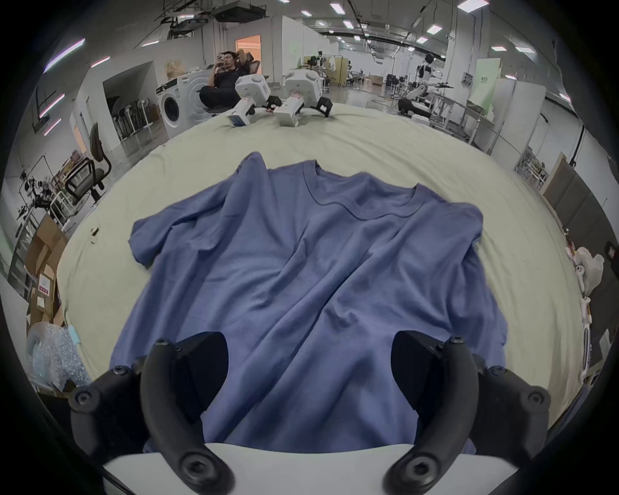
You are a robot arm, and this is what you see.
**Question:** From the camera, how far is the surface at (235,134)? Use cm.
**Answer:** 41.9

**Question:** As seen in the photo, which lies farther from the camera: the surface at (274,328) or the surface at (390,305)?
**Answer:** surface at (390,305)

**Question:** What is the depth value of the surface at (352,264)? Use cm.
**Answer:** 16.6

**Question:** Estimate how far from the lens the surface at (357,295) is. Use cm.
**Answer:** 15.2

